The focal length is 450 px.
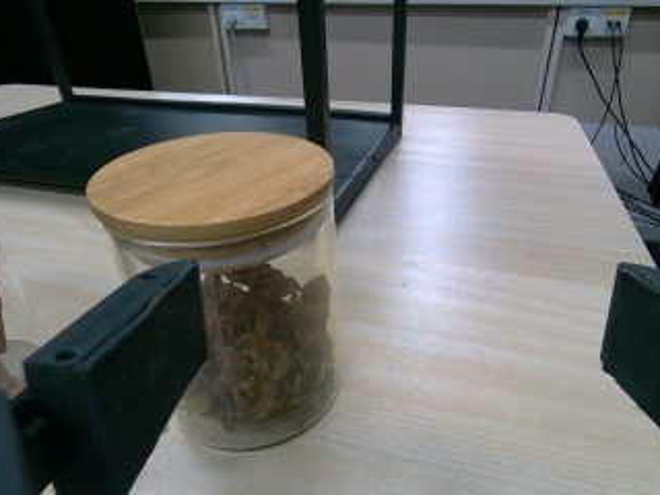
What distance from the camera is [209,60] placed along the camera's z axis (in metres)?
1.80

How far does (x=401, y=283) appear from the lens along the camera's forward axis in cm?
22.4

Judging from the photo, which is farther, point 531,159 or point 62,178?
point 531,159

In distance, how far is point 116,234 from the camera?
111 mm

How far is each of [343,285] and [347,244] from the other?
40 mm

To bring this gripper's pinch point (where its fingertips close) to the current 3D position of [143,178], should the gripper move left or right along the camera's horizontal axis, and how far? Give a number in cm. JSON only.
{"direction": "left", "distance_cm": 6.8}

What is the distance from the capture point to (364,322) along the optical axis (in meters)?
0.20

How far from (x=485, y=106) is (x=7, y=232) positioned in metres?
1.57

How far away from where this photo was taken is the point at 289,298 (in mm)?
123

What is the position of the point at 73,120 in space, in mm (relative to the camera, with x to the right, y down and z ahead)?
(-256, -127, 464)

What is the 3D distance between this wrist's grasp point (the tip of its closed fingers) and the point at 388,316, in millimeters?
95

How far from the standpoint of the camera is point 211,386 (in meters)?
0.13

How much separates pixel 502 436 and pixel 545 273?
0.11m

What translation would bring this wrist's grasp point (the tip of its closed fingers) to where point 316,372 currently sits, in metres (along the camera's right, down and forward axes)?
(-0.021, 0.032, 0.034)

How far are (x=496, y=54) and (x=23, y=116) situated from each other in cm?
141.9

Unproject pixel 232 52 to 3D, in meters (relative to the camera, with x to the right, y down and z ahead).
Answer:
(-0.378, -0.759, 1.771)

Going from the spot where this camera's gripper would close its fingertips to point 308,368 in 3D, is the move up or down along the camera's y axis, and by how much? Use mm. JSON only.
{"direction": "down", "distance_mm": 29}

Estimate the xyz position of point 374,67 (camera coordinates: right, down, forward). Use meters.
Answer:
(0.164, -0.659, 1.628)

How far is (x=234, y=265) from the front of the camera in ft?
0.36

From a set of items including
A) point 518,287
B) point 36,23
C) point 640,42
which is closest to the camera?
point 518,287

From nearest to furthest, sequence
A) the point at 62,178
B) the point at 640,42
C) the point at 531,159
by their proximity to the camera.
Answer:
the point at 62,178 → the point at 531,159 → the point at 640,42

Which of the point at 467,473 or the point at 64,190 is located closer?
the point at 467,473

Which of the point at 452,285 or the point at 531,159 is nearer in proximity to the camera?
the point at 452,285

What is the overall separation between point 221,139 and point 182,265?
6.5 cm

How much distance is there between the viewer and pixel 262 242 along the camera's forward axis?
0.11 meters

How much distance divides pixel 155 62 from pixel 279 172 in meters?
2.03

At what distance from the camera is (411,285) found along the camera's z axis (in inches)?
8.76
